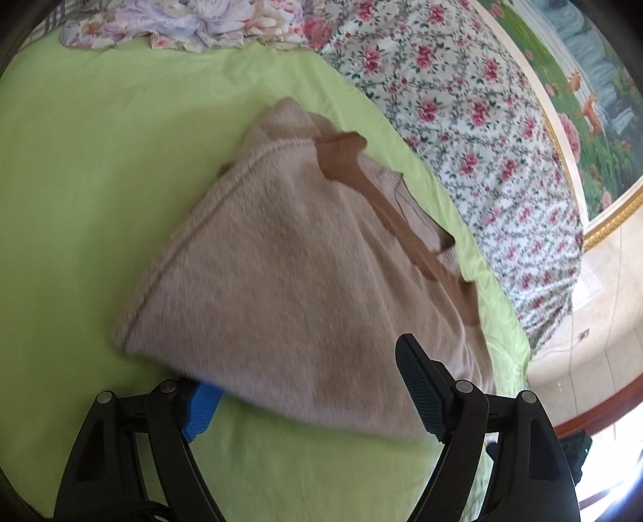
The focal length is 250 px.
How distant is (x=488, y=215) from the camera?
47.8cm

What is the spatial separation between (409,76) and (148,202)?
47.3 cm

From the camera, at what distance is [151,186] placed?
0.377 feet

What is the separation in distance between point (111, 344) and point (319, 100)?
0.363 meters

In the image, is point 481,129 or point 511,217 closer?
point 481,129

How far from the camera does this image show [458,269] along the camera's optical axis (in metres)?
0.407

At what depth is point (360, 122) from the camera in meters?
0.343

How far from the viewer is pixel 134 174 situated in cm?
10.8

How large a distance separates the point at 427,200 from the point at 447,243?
0.090 meters

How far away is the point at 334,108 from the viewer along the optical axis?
31.2cm

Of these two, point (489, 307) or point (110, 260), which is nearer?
point (110, 260)

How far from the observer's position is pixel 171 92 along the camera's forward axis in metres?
0.146

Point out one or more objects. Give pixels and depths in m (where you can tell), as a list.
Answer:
- green bed sheet [80,201]
- beige knitted sweater [289,257]
- floral quilt [462,121]: 0.352 m

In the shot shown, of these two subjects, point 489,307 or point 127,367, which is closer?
point 127,367

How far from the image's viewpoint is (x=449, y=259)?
1.247ft

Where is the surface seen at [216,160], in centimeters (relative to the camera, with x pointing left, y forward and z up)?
(7.4, 15.7, 7.7)

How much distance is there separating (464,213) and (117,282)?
610 millimetres

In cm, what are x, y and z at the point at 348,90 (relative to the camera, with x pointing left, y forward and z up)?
(-5.5, 35.4, 31.3)
